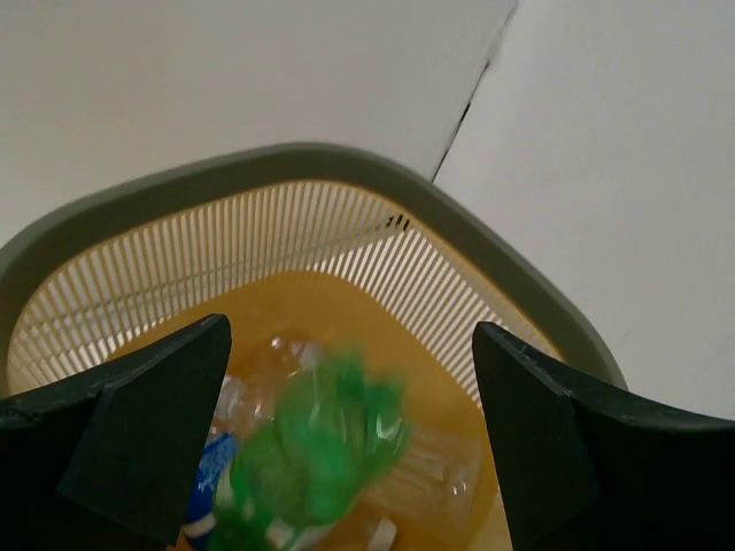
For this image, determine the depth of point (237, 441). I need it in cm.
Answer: about 30.9 cm
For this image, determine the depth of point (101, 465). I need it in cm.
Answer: about 8.0 cm
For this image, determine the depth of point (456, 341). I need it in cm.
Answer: about 30.7 cm
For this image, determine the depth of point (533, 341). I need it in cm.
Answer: about 25.9 cm
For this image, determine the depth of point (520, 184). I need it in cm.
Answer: about 59.0 cm
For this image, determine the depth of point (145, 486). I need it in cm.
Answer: about 9.6 cm
